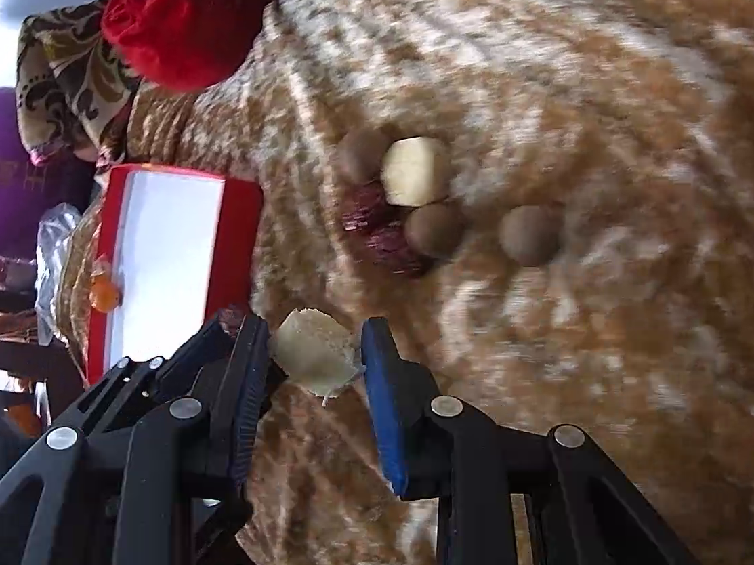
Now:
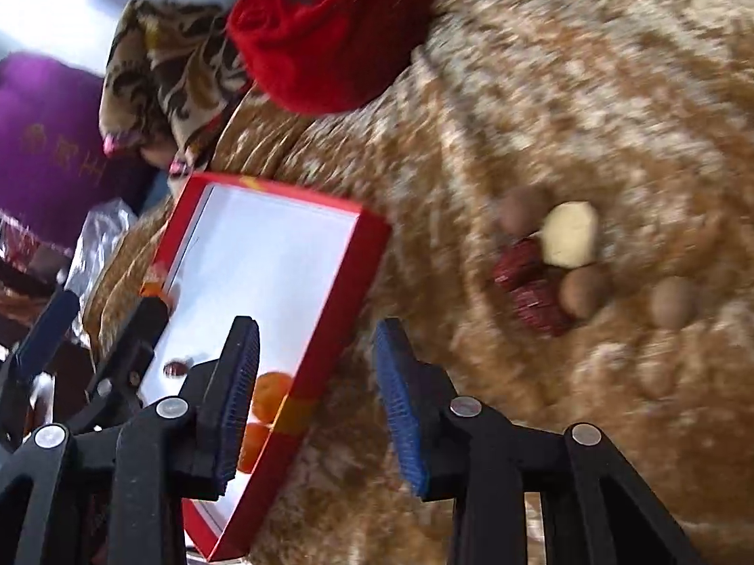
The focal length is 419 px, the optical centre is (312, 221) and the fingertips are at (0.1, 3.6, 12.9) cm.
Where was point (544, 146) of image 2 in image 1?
[384, 81]
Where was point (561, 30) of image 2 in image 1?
out of view
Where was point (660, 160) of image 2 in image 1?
[504, 74]
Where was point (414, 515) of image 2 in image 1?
[319, 463]
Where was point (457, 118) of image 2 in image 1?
[299, 71]
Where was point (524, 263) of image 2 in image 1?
[371, 207]
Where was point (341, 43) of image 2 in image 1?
[189, 22]
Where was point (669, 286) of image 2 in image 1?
[520, 215]
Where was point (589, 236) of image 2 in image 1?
[427, 170]
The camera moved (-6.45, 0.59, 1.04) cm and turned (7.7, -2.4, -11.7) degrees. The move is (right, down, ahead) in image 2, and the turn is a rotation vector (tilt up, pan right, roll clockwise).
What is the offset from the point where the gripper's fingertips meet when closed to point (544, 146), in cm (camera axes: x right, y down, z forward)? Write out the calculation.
In image 1: (384, 81)
Lens distortion: too large to triangulate
Depth ≈ 18.5 cm
Right of the camera ≈ 11.7 cm
Down from the camera ≈ -3.8 cm
From the fingertips = (right, down, depth) − fingertips = (11.7, -3.8, 18.5) − (0.1, 3.6, 12.9) = (11.6, -7.4, 5.6) cm
Would the fingertips close on that exact spot? no
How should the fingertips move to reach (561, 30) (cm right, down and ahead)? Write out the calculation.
In image 1: out of view, so can't triangulate
Depth ≈ 17.5 cm
Right of the camera ≈ 13.2 cm
Down from the camera ≈ -10.1 cm
From the fingertips = (right, down, depth) − fingertips = (13.2, -10.1, 17.5) − (0.1, 3.6, 12.9) = (13.1, -13.7, 4.6) cm
Would the fingertips close on that exact spot? no
